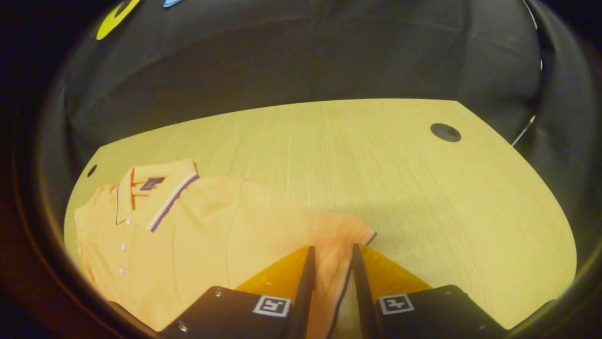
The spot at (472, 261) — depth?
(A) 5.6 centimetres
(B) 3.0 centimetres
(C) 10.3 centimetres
C
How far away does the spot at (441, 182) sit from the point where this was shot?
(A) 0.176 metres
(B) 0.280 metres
A
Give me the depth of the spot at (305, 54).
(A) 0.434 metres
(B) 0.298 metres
B
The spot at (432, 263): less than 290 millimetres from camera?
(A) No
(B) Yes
B
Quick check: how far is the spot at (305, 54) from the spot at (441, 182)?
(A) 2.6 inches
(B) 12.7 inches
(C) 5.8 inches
B
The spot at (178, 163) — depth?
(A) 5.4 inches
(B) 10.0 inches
B
